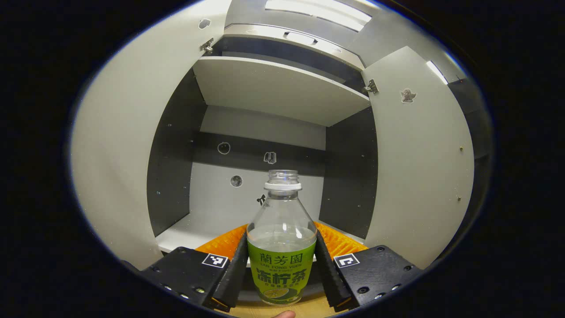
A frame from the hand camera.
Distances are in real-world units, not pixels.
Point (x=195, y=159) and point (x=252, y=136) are 21.1 centimeters apart.
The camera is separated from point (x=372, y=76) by 28.5 centimeters.
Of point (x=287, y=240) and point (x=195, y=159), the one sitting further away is point (x=195, y=159).
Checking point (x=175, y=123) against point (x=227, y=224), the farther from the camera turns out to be point (x=227, y=224).
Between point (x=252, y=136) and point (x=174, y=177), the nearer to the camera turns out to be point (x=174, y=177).
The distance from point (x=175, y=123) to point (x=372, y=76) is 53.1 centimeters.
